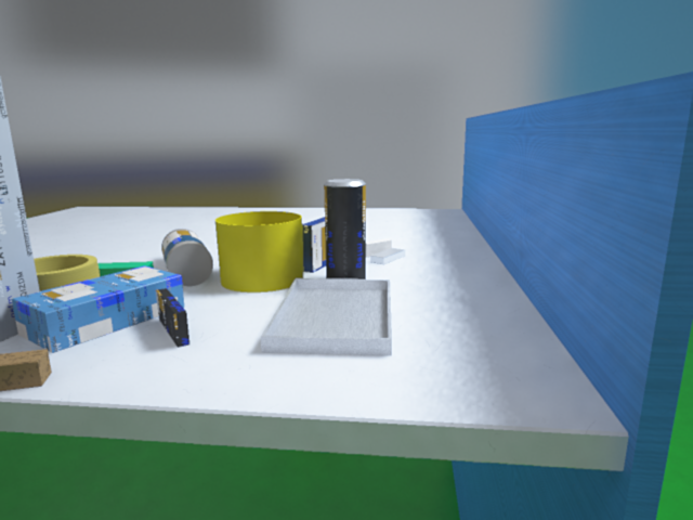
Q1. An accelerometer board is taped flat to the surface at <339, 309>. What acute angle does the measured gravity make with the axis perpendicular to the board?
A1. 0°

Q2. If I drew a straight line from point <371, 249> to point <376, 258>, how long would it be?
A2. 4 cm

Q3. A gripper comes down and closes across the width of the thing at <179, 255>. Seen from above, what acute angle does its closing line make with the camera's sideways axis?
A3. 24°

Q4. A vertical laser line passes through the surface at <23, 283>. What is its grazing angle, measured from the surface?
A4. 0°

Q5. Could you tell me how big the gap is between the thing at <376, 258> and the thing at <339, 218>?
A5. 7 cm

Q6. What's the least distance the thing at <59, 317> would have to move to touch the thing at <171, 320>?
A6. 1 cm

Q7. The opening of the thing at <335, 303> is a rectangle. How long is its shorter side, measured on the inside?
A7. 11 cm

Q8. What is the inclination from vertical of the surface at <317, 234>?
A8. 0°

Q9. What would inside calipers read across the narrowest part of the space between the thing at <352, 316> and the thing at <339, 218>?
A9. 1 cm

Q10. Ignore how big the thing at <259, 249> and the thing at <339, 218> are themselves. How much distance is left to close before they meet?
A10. 3 cm

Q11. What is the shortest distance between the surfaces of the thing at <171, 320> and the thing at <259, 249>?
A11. 10 cm

